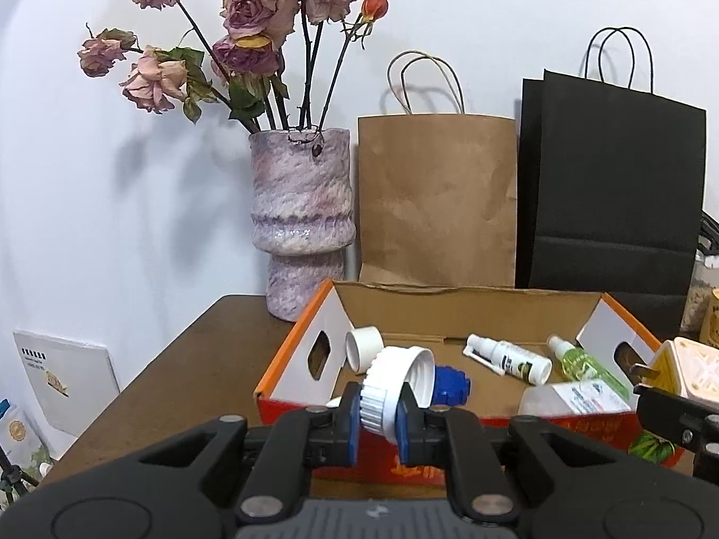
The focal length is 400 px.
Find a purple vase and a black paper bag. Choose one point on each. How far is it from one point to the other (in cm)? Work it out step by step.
Purple vase: pixel (303, 193), depth ≈ 43.2 cm
Black paper bag: pixel (611, 162), depth ≈ 39.9 cm
Difference across the image ≈ 37.0 cm
Depth difference = 43.2 − 39.9 = 3.3 cm
Distance = √(difference across the image² + depth difference²) = √(37.0² + 3.3²) = 37.1 cm
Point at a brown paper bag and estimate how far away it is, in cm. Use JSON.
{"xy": [435, 176], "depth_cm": 47.5}
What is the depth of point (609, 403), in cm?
26.5
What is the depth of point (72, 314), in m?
0.69
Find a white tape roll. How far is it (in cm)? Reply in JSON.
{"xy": [365, 343], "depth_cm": 37.2}
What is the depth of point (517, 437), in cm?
8.7
